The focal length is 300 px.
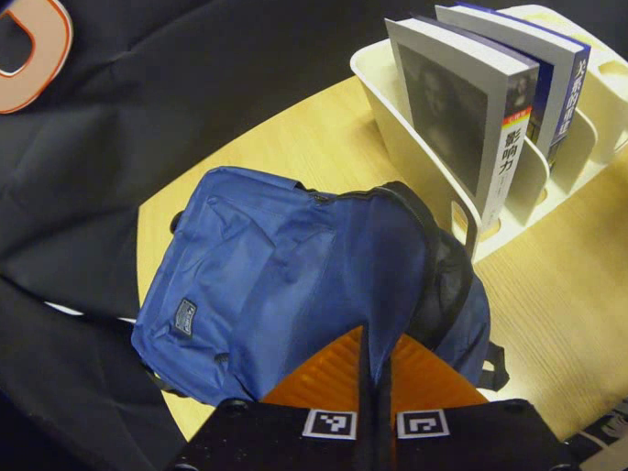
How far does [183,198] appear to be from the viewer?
59.7 cm

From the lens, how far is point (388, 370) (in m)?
0.102

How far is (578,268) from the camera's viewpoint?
244 millimetres

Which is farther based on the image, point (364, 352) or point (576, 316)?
point (576, 316)

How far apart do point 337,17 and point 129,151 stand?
48.8 cm

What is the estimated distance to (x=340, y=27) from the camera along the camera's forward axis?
1.296 feet

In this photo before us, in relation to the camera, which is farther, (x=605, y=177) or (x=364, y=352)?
(x=605, y=177)

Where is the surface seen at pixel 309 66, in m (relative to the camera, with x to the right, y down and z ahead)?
(-0.022, -0.360, 0.471)

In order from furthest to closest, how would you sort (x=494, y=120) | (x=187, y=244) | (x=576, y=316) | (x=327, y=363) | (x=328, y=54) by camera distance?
(x=328, y=54) → (x=187, y=244) → (x=576, y=316) → (x=494, y=120) → (x=327, y=363)

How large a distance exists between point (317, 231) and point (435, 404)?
0.258 metres

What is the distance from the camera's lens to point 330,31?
0.400 metres

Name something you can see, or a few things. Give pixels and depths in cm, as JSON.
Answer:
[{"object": "blue schoolbag", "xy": [274, 268], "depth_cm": 32.6}, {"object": "blue-spined book", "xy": [558, 90], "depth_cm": 14.6}, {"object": "square black-and-white marker", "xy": [330, 422], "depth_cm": 6.8}, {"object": "white bookshelf", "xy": [412, 141], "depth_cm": 24.7}]

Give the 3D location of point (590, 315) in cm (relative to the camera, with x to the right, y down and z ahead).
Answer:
(31.1, 12.1, 21.5)

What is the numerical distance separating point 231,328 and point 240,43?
469mm

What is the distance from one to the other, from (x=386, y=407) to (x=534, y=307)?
0.949 feet

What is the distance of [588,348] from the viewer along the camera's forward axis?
20.1cm

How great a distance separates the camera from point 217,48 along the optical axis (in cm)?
36.2

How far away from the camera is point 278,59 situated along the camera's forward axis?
1.410ft
